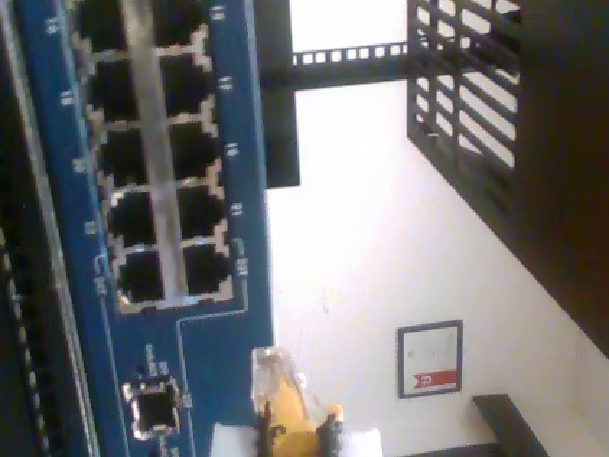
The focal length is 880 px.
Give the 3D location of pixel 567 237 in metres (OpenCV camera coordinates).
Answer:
(0.117, 0.004, 0.391)

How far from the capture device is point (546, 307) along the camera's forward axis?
312.8cm

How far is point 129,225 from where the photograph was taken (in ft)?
0.618

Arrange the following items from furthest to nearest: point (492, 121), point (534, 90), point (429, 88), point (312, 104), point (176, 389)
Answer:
point (312, 104)
point (429, 88)
point (492, 121)
point (534, 90)
point (176, 389)

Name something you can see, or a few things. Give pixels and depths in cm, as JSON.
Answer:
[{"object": "blue switch", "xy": [238, 87], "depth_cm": 18.1}]

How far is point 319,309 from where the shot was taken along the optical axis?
2928 mm

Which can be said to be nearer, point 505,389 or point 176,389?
point 176,389

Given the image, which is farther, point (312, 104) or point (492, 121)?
point (312, 104)

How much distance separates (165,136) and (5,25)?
3.8 centimetres

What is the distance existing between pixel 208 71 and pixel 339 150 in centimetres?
253.6

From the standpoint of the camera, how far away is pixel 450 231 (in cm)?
290.5

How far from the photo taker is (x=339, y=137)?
2685mm

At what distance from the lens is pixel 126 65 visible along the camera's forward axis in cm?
17.4

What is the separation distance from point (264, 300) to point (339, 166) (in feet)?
8.300

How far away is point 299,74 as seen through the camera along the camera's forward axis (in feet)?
2.810

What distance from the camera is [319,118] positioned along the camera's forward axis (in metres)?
2.648

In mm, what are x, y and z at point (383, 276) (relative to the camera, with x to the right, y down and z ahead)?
(262, 159, 2916)

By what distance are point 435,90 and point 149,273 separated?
0.393 metres
